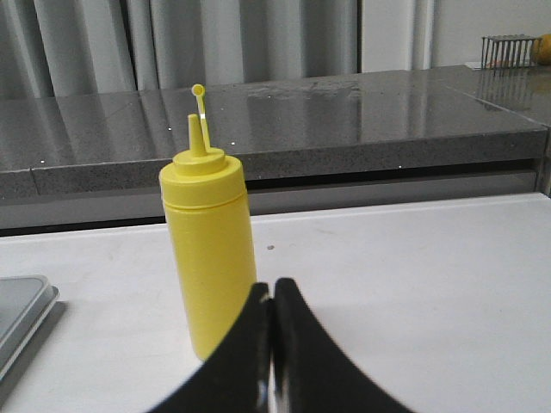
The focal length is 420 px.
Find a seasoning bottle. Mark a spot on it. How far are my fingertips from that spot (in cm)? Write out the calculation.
Where the fingertips would meet: pixel (283, 312), depth ≈ 11.7 cm
Seasoning bottle: pixel (208, 249), depth ≈ 30.6 cm
Ahead = object depth - fingertip depth = 30.6 - 11.7 = 18.9 cm
Right of the fingertips ≈ -4.9 cm
Down from the fingertips ≈ 0.7 cm
Straight-line distance = sqrt(ahead^2 + right^2 + down^2) = sqrt(18.9^2 + (-4.9)^2 + 0.7^2) = 19.5 cm
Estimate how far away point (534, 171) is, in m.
0.59
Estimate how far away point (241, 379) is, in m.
0.07
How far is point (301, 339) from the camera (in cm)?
8.2
